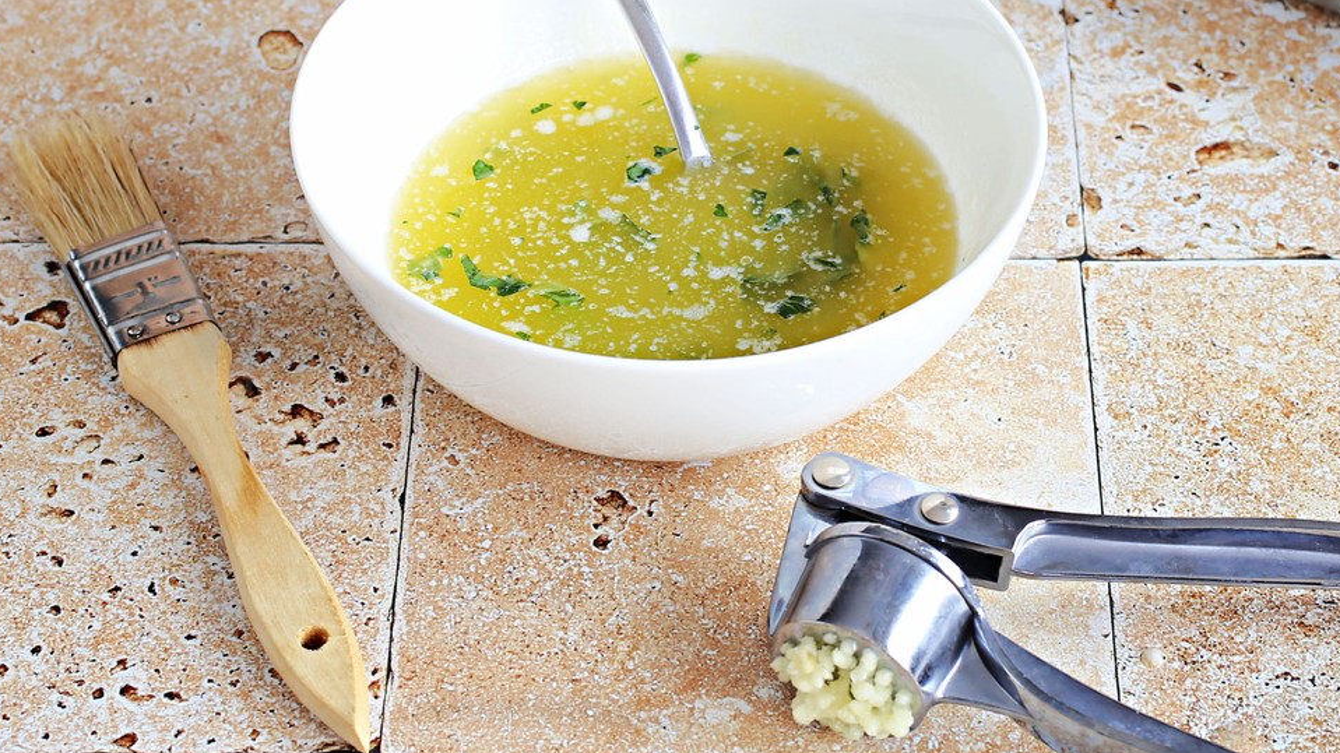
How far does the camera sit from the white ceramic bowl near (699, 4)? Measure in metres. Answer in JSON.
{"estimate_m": 0.628}
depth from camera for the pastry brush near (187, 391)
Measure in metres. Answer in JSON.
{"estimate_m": 0.577}
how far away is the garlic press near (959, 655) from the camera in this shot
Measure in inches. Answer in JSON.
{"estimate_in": 20.7}
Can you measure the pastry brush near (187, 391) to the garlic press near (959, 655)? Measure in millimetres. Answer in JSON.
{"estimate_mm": 168}
